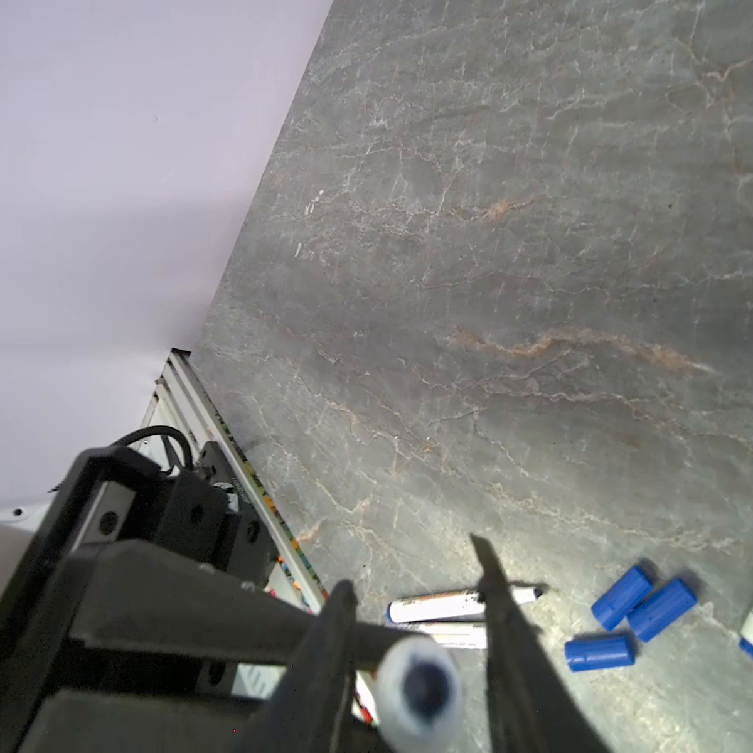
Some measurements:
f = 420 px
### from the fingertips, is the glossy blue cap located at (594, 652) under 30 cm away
Yes.

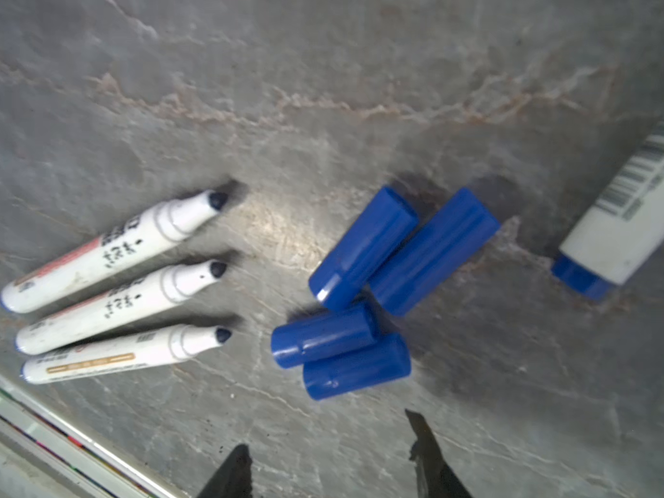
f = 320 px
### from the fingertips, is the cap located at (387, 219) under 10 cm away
Yes.

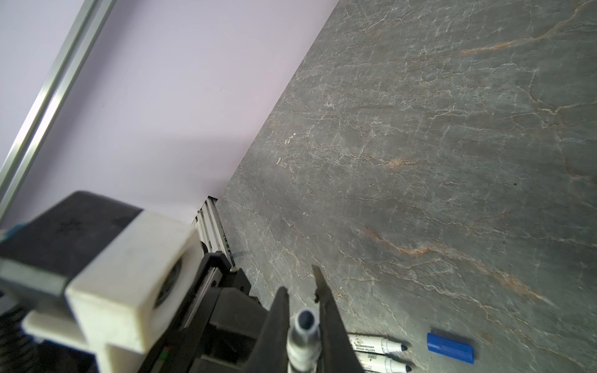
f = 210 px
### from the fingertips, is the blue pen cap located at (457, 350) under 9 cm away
No.

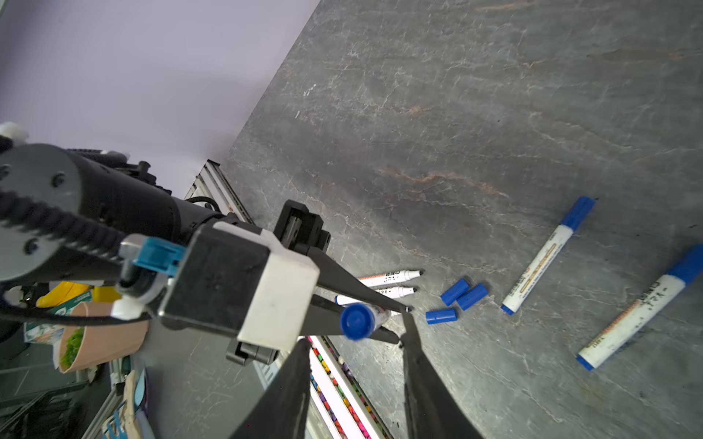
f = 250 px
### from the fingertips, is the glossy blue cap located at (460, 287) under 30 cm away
Yes.

